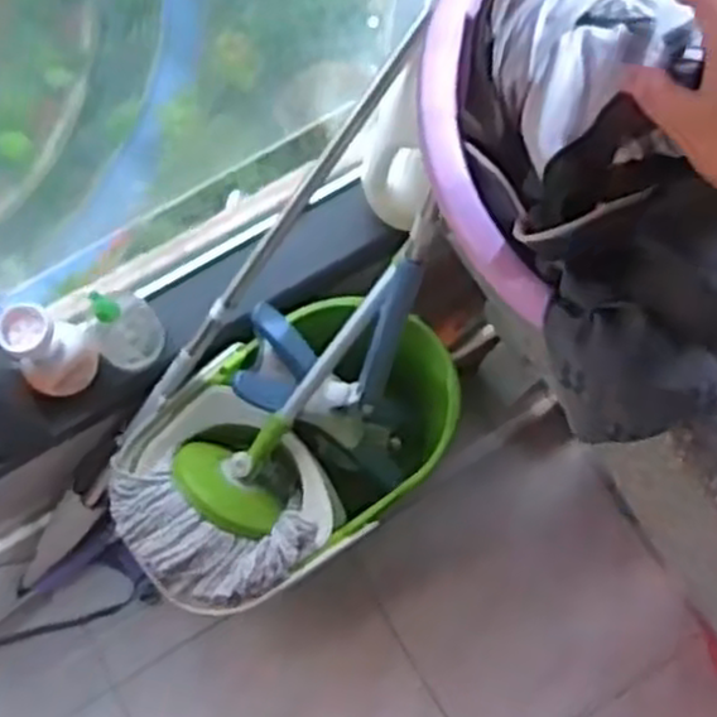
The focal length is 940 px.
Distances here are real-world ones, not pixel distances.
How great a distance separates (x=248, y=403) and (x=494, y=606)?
51.8cm

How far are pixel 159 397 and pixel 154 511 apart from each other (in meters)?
0.155

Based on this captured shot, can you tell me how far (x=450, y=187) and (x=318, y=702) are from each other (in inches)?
42.78

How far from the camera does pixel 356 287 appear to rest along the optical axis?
1.301m

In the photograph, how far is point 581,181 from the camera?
555mm

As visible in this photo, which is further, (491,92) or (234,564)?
(234,564)

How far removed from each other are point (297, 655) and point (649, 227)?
43.37 inches

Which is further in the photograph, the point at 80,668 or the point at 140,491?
the point at 80,668

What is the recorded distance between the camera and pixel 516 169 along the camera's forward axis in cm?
59.4

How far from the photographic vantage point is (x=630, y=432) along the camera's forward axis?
0.561m

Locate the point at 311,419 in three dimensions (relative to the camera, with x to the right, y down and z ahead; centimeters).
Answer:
(-6.5, 8.4, 130.0)

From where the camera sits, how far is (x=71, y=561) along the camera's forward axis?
58.60 inches

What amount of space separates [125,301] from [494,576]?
27.41 inches

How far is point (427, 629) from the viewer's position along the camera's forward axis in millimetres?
1466

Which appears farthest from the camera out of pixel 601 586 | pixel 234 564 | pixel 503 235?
pixel 601 586

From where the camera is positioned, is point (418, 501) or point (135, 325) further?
point (418, 501)

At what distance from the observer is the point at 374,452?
4.689ft

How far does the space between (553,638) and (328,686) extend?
0.352 meters

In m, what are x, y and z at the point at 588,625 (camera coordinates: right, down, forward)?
(0.344, 0.398, 1.406)

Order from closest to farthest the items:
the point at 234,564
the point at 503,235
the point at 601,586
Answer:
the point at 503,235, the point at 234,564, the point at 601,586

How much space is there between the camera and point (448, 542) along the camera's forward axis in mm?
1488

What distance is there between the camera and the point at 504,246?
577 mm

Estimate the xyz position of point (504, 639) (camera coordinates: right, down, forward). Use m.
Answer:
(0.223, 0.428, 1.440)
